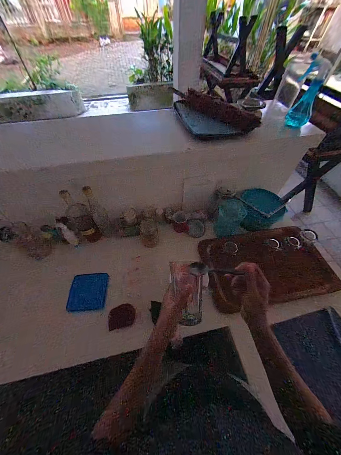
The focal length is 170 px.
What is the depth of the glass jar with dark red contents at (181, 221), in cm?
82.1
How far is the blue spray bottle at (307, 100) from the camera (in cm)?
62.2
